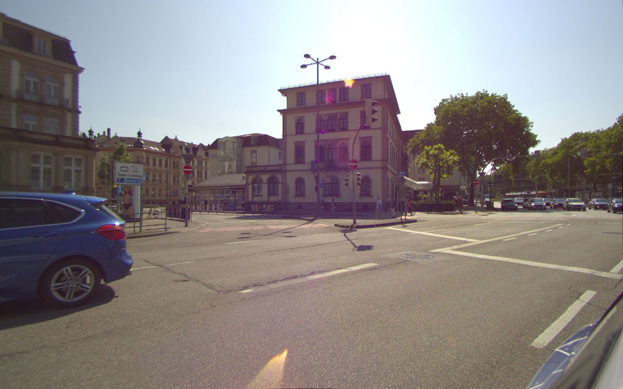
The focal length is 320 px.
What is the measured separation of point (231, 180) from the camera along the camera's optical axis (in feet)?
183

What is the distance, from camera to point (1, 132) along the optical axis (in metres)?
25.2

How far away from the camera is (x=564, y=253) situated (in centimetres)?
828

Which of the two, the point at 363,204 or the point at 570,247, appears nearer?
the point at 570,247

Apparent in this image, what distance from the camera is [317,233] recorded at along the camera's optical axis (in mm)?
14622

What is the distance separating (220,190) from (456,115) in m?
42.2

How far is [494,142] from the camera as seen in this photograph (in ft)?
165

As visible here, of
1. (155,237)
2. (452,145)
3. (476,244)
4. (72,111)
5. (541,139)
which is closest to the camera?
(476,244)

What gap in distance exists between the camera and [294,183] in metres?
42.4

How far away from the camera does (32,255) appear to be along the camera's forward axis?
4120mm

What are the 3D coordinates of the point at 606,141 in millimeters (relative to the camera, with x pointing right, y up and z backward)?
(69716, 11002, -75060)

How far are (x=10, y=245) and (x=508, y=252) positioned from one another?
32.8 feet

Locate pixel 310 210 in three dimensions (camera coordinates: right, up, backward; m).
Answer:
(0.37, -2.47, -41.38)

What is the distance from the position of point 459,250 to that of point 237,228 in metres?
13.1

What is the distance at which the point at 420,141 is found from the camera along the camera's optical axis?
2265 inches

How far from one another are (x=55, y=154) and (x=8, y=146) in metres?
3.35

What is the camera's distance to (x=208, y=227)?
20.3 meters

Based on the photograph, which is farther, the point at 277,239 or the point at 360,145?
the point at 360,145

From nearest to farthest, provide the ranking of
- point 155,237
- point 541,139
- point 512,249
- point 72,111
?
point 512,249, point 155,237, point 72,111, point 541,139

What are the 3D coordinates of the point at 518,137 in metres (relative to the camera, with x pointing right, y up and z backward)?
(33.35, 8.09, -50.97)

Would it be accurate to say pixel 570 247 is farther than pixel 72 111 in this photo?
No

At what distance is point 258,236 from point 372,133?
1109 inches

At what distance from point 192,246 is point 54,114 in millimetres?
32345
